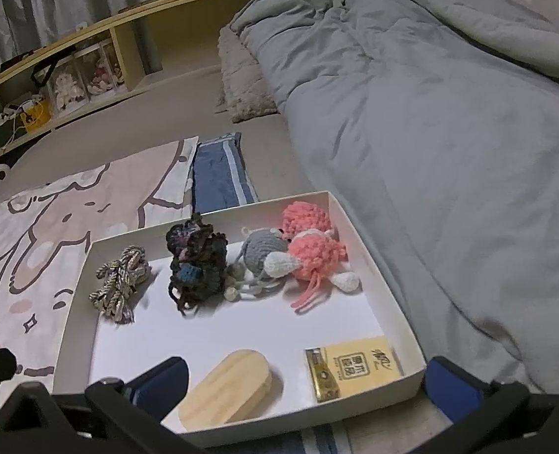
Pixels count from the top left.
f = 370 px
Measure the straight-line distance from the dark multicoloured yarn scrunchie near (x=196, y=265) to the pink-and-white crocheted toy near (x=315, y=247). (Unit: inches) roughly 4.8in
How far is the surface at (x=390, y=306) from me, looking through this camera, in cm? roughly 30.9cm
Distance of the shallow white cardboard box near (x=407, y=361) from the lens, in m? roughly 0.275m
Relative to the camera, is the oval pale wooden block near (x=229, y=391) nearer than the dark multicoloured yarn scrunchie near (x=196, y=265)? yes
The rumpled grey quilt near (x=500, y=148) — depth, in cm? roughly 27.4cm
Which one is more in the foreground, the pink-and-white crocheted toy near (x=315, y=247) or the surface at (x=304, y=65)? the pink-and-white crocheted toy near (x=315, y=247)
